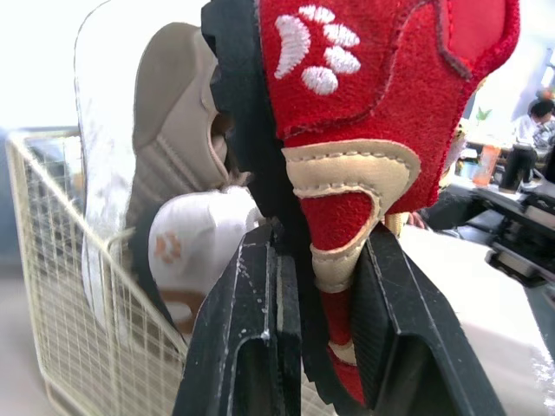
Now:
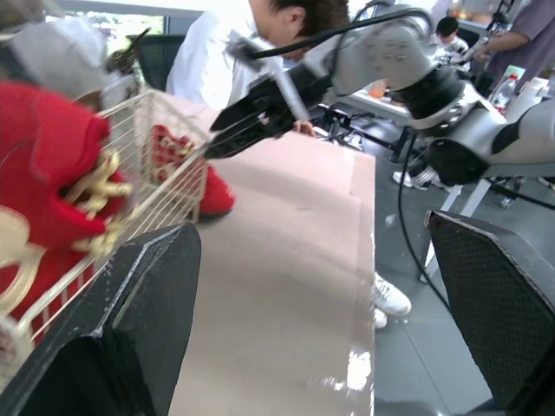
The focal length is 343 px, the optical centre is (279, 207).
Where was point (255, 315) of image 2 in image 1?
out of view
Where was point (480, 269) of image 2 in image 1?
on the gripper
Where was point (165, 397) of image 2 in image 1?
on the gripper
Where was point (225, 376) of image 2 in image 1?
out of view
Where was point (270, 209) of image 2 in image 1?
hidden
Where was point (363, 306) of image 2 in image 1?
out of view
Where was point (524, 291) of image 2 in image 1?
on the gripper
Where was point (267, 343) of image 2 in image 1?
out of view
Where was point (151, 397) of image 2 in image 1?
on the gripper
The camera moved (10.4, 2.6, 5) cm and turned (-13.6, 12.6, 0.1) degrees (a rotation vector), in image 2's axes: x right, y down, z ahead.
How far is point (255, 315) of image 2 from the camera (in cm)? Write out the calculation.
Match in image 1: out of view, so can't triangulate
Depth ≈ 30.3 cm
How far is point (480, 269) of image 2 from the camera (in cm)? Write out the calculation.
Match in image 1: it moves with the camera, so can't triangulate
Depth ≈ 7.4 cm
